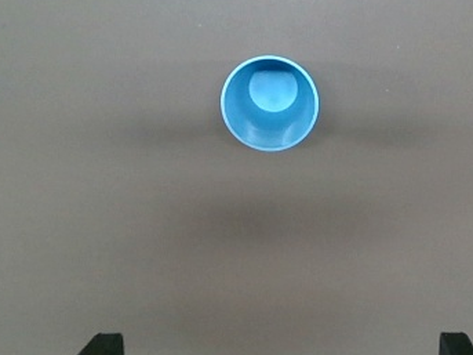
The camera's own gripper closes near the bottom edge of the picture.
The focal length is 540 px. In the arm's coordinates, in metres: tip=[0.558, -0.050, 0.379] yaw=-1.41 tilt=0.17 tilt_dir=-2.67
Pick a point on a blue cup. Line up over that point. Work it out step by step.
Blue cup: at (268, 96)
Where the gripper would land: (286, 113)
Gap right in the image ≈ -0.017 m
Gap up in the image ≈ 0.014 m
Image right, in the arm's axes = (cos(yaw), sin(yaw)) = (cos(-1.41), sin(-1.41)) = (0.160, -0.987)
Image up, in the arm's axes = (-sin(yaw), cos(yaw)) = (0.987, 0.160)
Move = gap right · image right + gap up · image up = -0.017 · (0.160, -0.987) + 0.014 · (0.987, 0.160) = (0.011, 0.019) m
Goal = tip + move = (0.558, -0.050) + (0.011, 0.019) = (0.569, -0.031) m
Distance to move = √(0.011² + 0.019²) = 0.022 m
Lined up before moving (within 0.02 m)? 0.022 ≥ 0.02, so no
